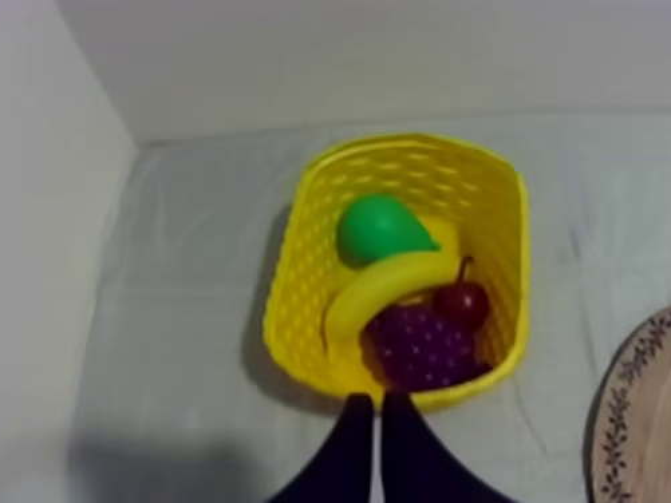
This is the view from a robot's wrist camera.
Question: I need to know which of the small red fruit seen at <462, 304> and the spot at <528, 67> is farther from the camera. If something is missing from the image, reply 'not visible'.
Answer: spot at <528, 67>

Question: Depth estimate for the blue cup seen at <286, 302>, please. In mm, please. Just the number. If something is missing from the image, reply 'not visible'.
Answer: not visible

